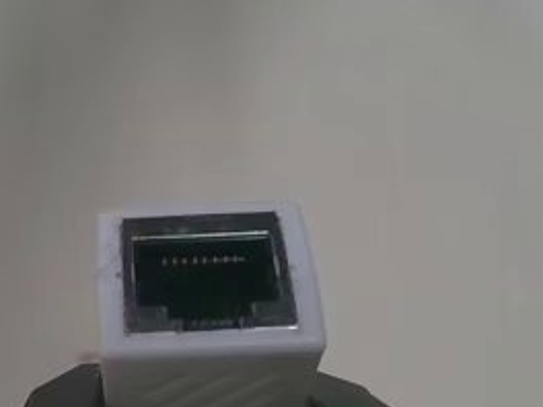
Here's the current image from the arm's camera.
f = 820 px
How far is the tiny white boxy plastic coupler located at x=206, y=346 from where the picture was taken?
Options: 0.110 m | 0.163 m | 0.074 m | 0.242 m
0.074 m
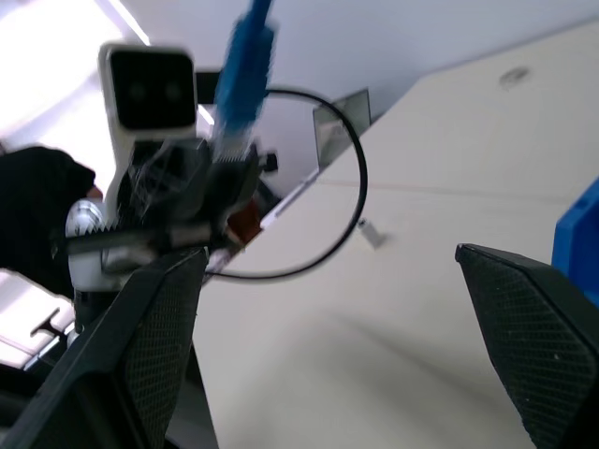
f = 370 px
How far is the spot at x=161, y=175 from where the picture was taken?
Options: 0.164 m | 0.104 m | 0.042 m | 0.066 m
0.164 m
